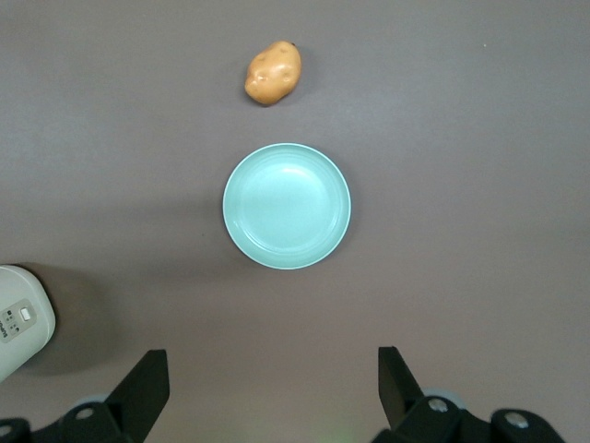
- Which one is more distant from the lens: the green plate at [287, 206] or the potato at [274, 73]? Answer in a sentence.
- The green plate is more distant.
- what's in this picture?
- a potato and a round turquoise plate sit on a plain grey surface, with part of a white device at the left and two black gripper fingers at the bottom.
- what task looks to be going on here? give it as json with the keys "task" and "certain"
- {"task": "possibly picking up the potato and putting it on the plate", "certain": false}
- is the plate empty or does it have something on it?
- it's empty
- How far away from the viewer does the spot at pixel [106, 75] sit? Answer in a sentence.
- The camera is 538 mm from the spot at pixel [106, 75].
